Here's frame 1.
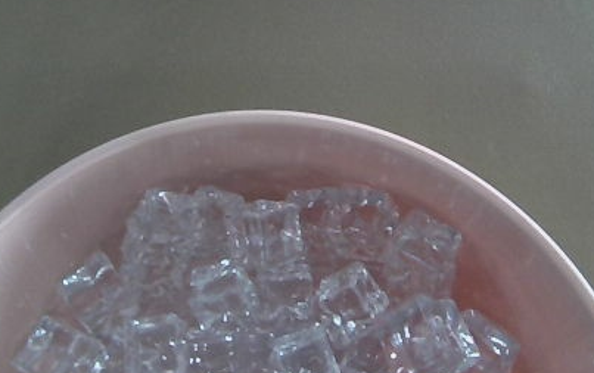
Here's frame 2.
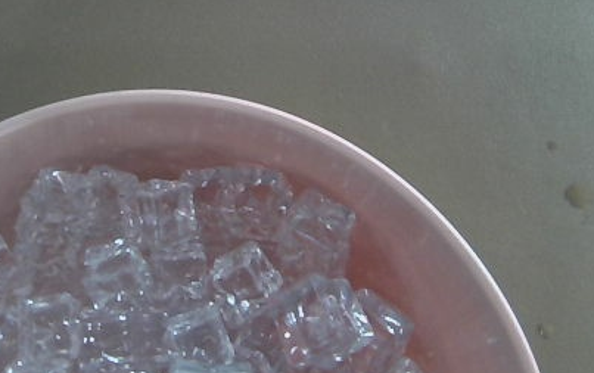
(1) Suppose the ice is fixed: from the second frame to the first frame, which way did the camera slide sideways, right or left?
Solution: Left.
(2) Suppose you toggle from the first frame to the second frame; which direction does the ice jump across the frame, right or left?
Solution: Left.
